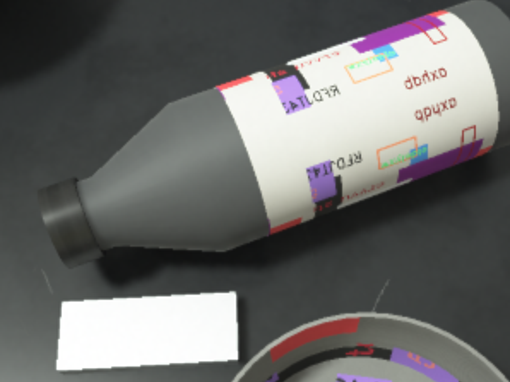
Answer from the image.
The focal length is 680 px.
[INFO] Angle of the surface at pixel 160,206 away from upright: 43 deg
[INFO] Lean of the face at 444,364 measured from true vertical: 10 deg
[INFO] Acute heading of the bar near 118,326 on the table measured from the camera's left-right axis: 2 deg
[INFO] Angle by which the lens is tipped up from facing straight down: 28 deg
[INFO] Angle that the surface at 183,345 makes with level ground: 0 deg
